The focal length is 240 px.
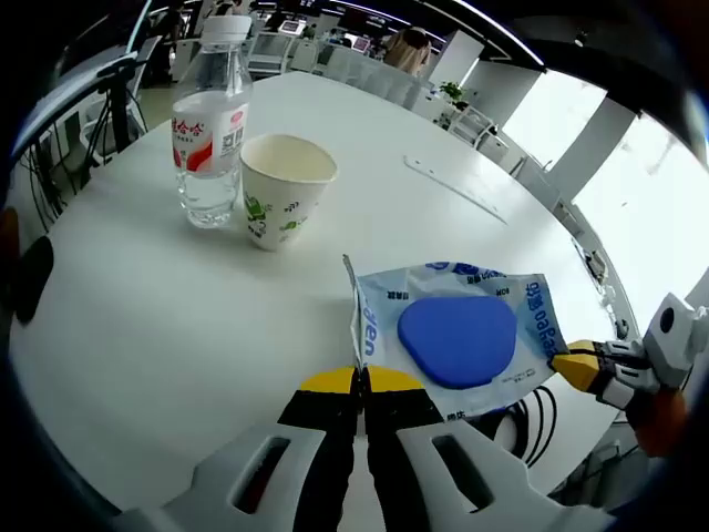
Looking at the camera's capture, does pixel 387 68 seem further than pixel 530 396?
Yes

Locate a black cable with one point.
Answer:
(534,420)

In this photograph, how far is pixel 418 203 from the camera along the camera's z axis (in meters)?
0.340

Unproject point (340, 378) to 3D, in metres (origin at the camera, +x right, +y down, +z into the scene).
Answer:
(-0.009, 0.051, 0.095)

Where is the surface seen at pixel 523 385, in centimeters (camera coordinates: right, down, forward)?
(13.2, 9.9, 13.8)

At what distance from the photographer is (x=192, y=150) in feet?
0.369

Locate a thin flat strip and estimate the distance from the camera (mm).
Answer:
[454, 190], 442 mm

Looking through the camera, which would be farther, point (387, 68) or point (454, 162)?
point (387, 68)

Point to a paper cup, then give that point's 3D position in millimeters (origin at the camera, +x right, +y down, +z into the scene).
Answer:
[285,190], at (-49, -47, 139)

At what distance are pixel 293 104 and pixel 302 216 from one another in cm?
42.1

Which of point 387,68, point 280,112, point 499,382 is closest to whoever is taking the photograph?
point 499,382

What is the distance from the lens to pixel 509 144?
2.985 m

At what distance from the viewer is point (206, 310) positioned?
0.464ft

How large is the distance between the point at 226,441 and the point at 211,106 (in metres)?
0.208

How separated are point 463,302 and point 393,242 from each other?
0.377 feet

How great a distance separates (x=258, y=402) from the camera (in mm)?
122

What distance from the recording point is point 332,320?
0.590 feet

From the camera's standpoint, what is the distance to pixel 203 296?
146mm

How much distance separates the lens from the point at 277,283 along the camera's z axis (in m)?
0.179

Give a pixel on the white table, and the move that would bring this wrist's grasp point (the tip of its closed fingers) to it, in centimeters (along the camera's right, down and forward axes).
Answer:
(166, 321), offset (-13.8, -0.9, -0.3)

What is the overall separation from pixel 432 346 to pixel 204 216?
208mm

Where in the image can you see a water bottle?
[211, 121]
